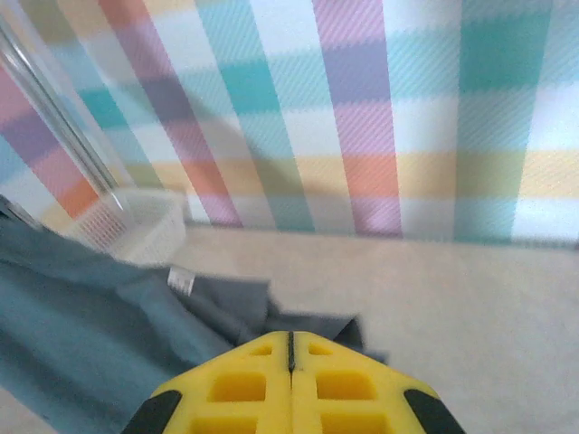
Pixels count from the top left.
I'd like to know which is nearer the camera: the spot at pixel (421,227) or the spot at pixel (424,50).
spot at pixel (424,50)
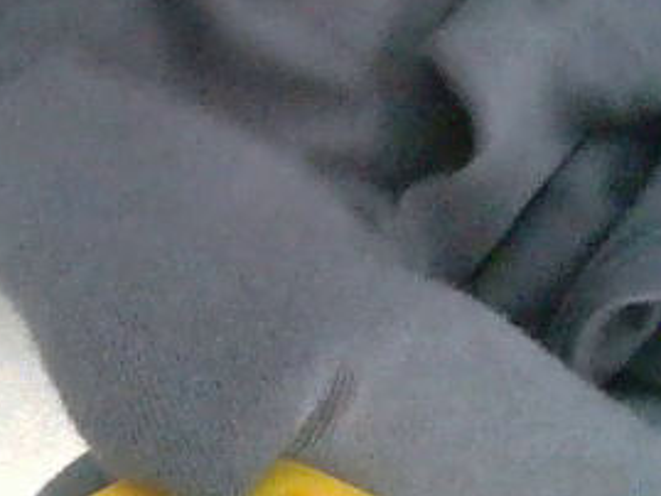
I'd like to know which is nearer the camera: the spot at pixel (416,423) or the spot at pixel (47,136).
spot at pixel (416,423)
